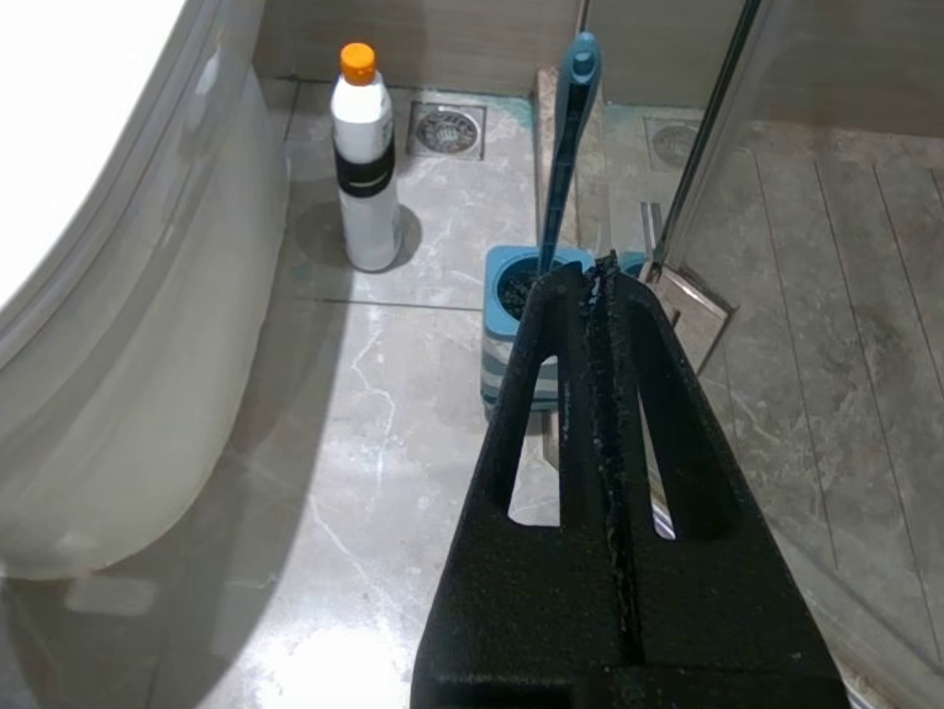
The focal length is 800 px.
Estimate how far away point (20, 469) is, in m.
0.454
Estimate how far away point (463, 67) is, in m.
1.046
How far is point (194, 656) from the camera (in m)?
0.688
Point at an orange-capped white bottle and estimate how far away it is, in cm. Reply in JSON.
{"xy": [365, 163], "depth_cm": 77.9}
